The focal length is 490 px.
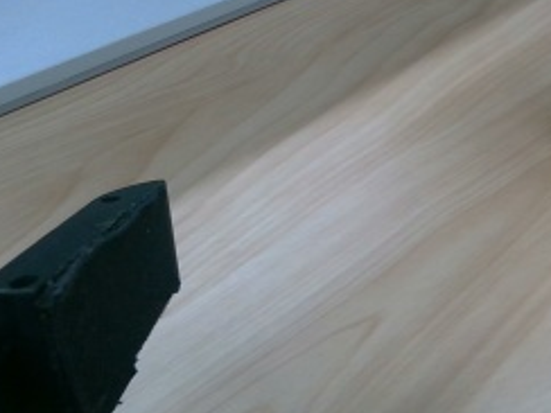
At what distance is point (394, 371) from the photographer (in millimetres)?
163

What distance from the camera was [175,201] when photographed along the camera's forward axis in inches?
8.32

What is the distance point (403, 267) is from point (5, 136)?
182mm

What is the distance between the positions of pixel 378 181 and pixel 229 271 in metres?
0.077

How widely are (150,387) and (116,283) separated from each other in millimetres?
98

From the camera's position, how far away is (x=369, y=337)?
0.171m

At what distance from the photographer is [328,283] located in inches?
7.31

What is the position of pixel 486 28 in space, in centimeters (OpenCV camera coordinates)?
(13.3, -11.3, 29.4)

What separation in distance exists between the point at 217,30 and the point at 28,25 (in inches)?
3.60

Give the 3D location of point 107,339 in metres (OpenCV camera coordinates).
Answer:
(-0.025, 0.020, 0.079)

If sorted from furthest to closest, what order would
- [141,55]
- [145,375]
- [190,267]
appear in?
[141,55] > [190,267] > [145,375]

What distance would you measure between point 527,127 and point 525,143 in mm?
13

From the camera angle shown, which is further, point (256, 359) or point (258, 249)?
point (258, 249)

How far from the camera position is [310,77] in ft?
0.856

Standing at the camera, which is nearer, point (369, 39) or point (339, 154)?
point (339, 154)

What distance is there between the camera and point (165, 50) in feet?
0.904

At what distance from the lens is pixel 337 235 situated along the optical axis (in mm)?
198

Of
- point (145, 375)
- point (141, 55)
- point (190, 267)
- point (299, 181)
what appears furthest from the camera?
point (141, 55)

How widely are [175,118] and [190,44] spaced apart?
0.059 metres

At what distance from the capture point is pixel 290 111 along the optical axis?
0.804ft

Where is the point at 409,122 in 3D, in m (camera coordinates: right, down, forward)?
(0.067, -0.042, 0.239)

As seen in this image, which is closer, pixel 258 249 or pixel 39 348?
pixel 39 348

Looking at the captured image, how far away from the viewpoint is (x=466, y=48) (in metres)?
0.280
